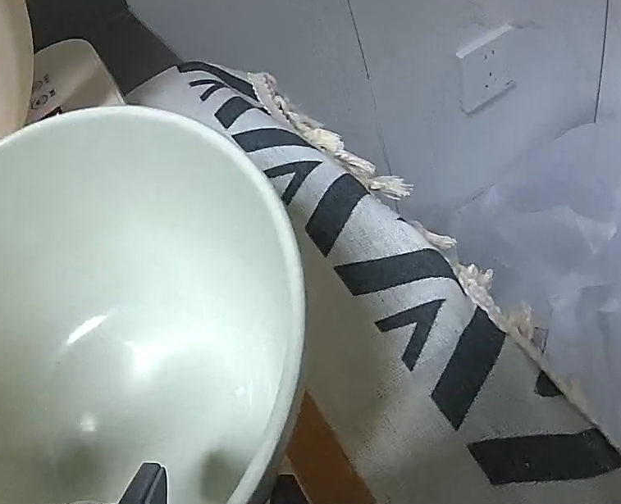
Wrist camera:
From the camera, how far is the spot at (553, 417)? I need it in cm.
16.6 cm, roughly.
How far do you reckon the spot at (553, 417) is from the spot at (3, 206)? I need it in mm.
Around 174 mm, point to point.
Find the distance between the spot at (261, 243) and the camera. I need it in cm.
The spot at (261, 243) sits about 13.8 cm away.
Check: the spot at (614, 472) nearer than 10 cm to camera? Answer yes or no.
no
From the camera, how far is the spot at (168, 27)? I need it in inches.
Its depth is about 16.3 in.
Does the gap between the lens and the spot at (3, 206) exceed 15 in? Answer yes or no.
no
